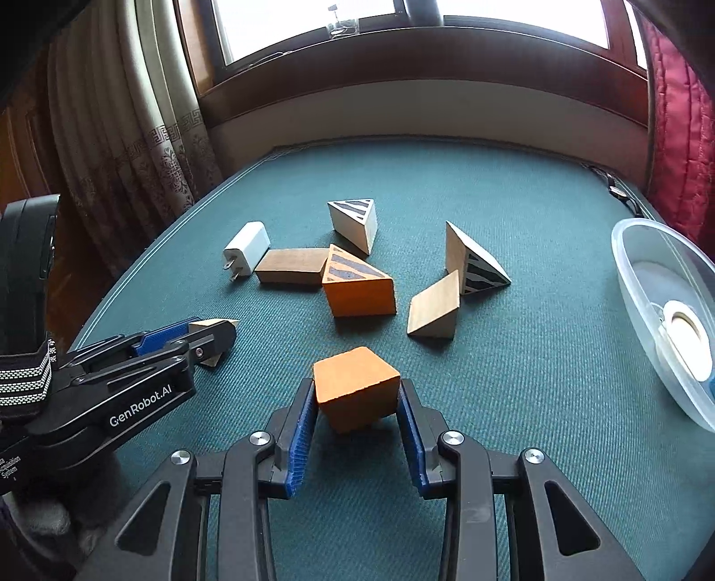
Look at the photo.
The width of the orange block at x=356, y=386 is 0.03 metres.
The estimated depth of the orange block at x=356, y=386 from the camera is 0.10 metres.
